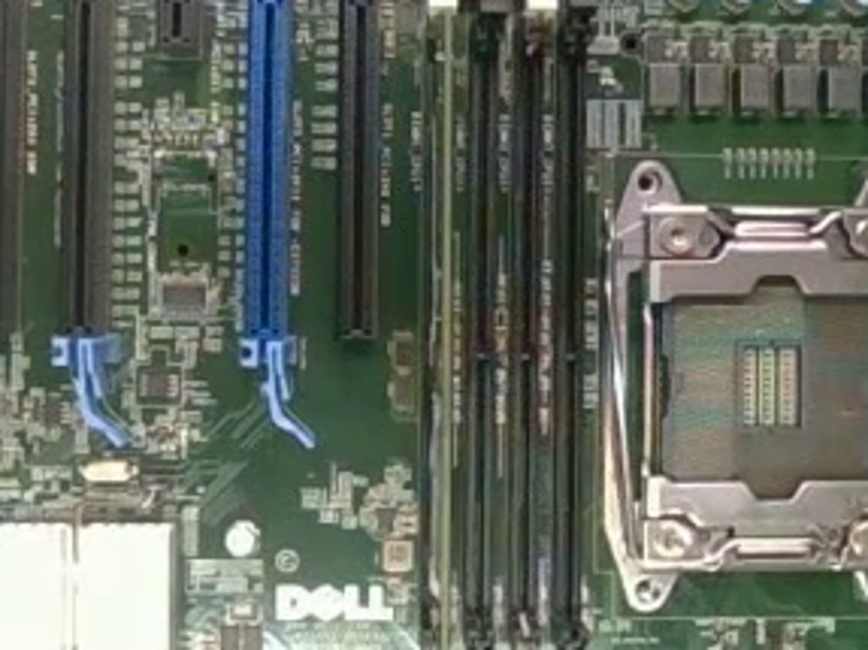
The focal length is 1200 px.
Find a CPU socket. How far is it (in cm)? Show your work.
Location: (775, 439)
Endpoints: (774, 211), (778, 571)
Size in the image = √((778 − 774)² + (571 − 211)²) = 360 px
True size ≈ 8.3 cm
Depth = focal length × true size / size in the image = 1200 × 8.3 / 360 = 27.7 cm
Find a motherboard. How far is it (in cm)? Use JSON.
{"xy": [485, 219], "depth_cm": 27.6}
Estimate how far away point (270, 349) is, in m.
0.264
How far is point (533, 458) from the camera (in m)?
0.275
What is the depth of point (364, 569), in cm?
27.4
